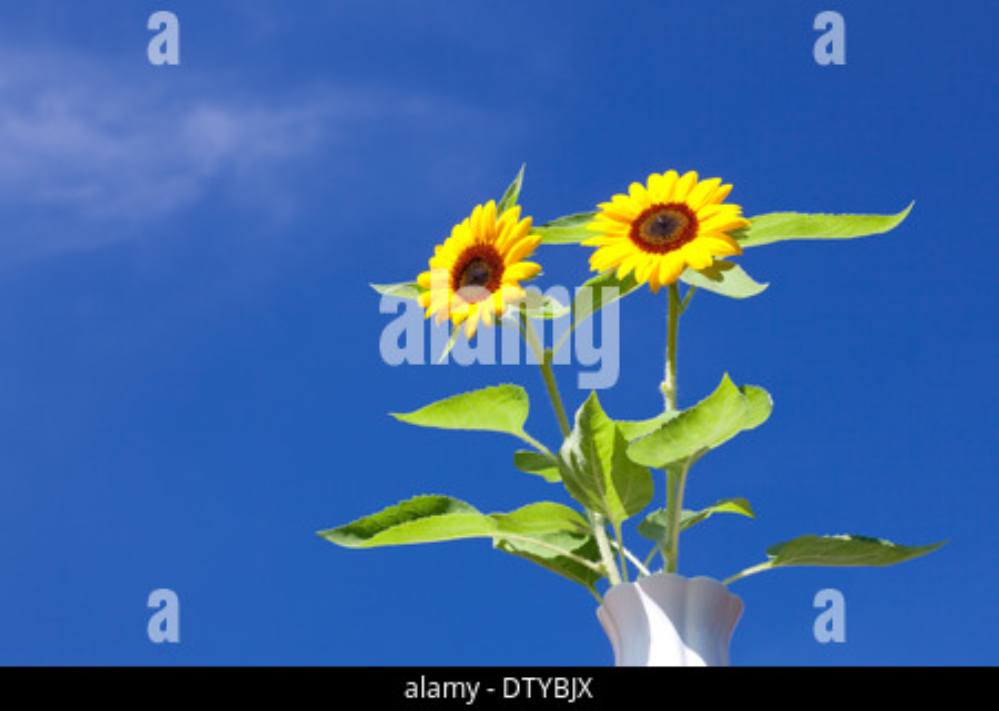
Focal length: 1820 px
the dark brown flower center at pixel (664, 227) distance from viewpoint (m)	1.34
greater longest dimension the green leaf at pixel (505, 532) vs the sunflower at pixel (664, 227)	green leaf
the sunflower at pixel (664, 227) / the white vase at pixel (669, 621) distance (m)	0.30
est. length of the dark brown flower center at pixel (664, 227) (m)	0.05
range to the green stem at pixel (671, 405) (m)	1.32
